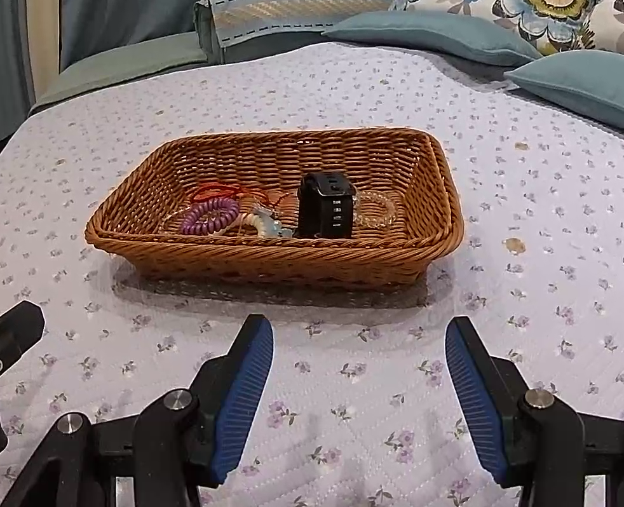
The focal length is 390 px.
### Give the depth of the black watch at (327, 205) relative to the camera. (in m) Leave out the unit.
0.250

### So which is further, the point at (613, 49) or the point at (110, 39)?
point at (110, 39)

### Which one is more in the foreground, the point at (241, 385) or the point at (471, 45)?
point at (241, 385)

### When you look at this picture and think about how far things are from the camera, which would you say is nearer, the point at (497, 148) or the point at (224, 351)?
point at (224, 351)

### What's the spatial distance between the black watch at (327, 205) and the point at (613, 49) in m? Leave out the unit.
0.801

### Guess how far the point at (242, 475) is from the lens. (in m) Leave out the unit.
0.182

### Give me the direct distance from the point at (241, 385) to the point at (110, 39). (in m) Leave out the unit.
2.390

